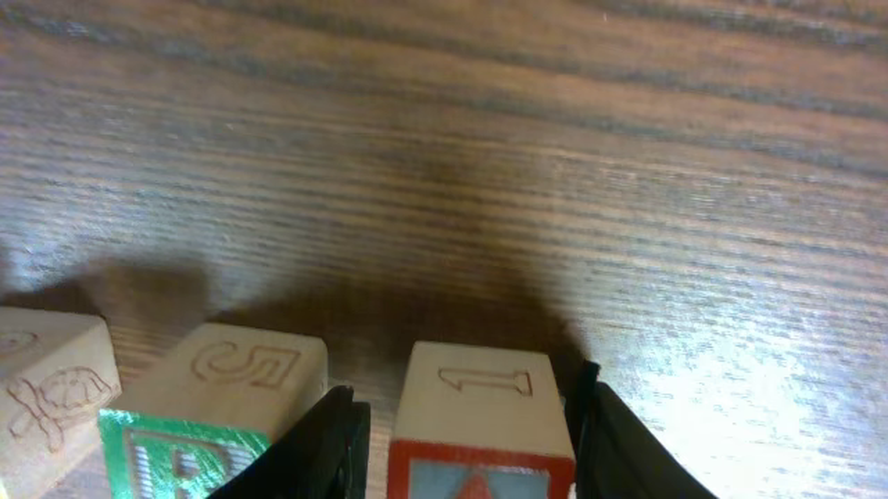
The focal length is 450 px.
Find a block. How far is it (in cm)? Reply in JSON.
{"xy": [479, 448], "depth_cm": 6.9}
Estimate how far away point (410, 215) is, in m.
0.091
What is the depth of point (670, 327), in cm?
9.4
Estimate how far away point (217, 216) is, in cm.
9.5
